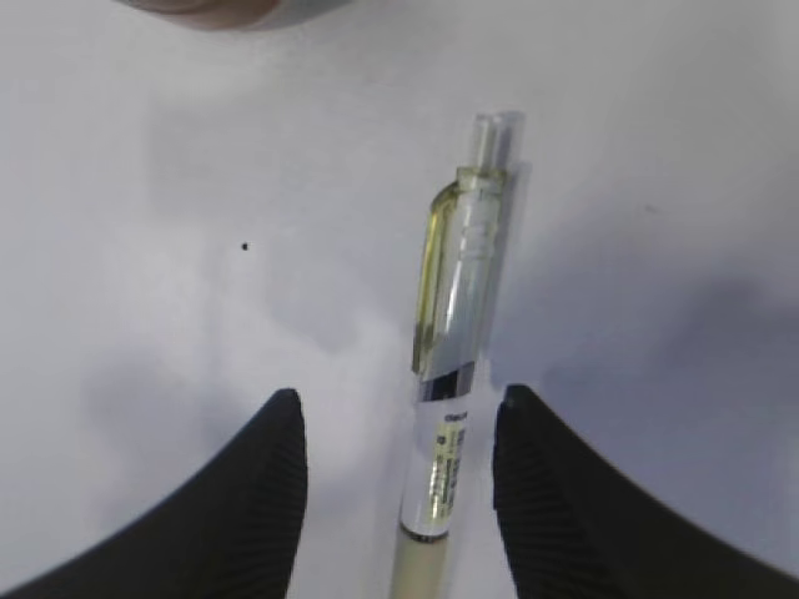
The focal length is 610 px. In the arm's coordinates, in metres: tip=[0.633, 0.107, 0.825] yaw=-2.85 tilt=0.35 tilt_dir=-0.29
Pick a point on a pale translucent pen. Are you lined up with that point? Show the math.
Pale translucent pen: pixel (458, 261)
Spot straight below the gripper: (418, 368)
Gap right in the image ≈ 0.007 m
Gap up in the image ≈ 0.025 m
Image right, in the arm's axes = (cos(yaw), sin(yaw)) = (cos(-2.85), sin(-2.85)) = (-0.958, -0.287)
Image up, in the arm's axes = (-sin(yaw), cos(yaw)) = (0.287, -0.958)
Move = gap right · image right + gap up · image up = 0.007 · (-0.958, -0.287) + 0.025 · (0.287, -0.958) = (0.000, -0.026) m
Target = tip + move = (0.633, 0.107) + (0.000, -0.026) = (0.633, 0.081) m
Length of the move = √(0.000² + (-0.026)²) = 0.026 m
Lined up (within 0.02 m)? 0.026 ≥ 0.02, so no
